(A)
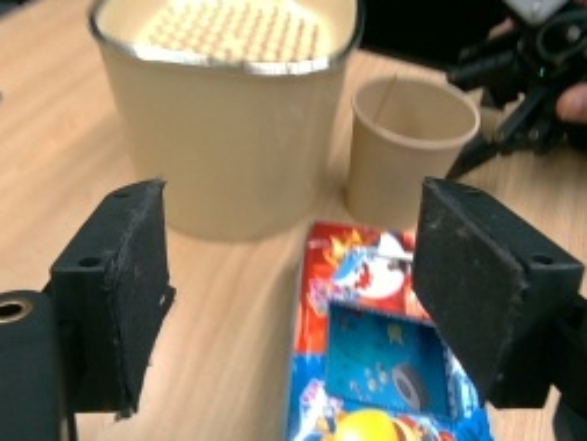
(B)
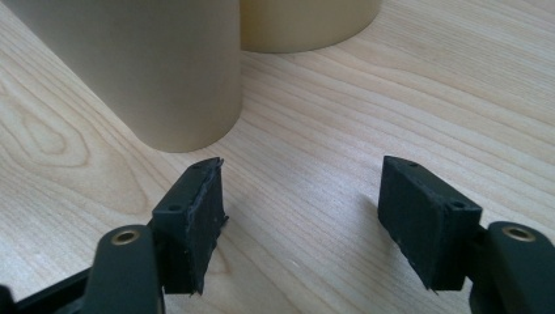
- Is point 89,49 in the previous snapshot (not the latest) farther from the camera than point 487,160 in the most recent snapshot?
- Yes.
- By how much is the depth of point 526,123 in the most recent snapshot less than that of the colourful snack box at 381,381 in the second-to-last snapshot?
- 14.1 cm.
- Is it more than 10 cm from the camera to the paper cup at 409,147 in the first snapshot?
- Yes.
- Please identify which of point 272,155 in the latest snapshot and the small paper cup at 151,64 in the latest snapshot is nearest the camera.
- The small paper cup at 151,64 in the latest snapshot.
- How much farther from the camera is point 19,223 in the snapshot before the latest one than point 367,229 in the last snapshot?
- 21.4 cm.
